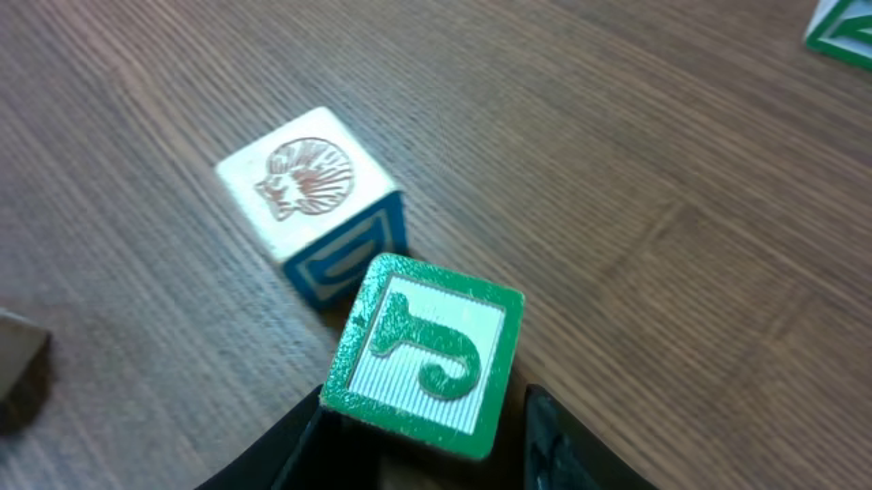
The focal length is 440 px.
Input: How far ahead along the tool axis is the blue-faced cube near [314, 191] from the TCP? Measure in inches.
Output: 0.7 inches
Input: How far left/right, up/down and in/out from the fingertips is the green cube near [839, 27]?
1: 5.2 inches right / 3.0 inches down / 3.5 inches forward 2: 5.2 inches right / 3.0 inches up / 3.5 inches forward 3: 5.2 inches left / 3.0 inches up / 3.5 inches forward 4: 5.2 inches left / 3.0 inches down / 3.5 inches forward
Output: 2
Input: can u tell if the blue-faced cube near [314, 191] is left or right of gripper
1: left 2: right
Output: 1
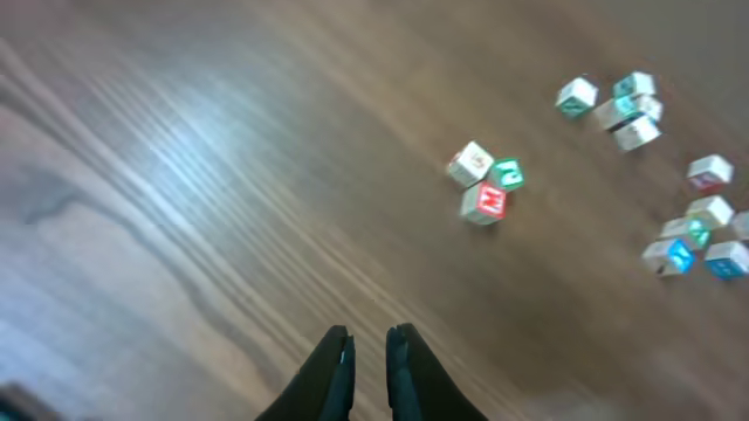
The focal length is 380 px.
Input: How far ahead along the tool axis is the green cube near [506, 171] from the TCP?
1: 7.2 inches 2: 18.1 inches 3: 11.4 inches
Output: 3
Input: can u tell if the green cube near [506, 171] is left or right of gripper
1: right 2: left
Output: 1
